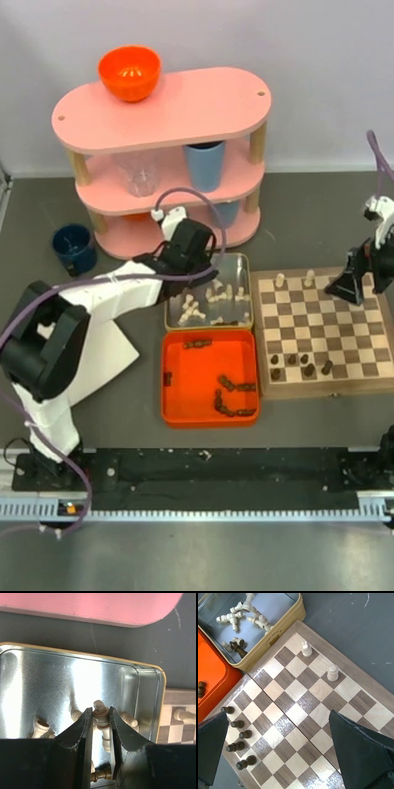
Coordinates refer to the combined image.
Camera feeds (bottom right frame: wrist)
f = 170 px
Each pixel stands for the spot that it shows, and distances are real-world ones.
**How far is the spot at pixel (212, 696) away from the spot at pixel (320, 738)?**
Straight line: 21.5 cm.

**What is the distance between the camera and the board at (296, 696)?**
Estimated at 30.1 cm.

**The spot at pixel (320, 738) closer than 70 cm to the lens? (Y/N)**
Y

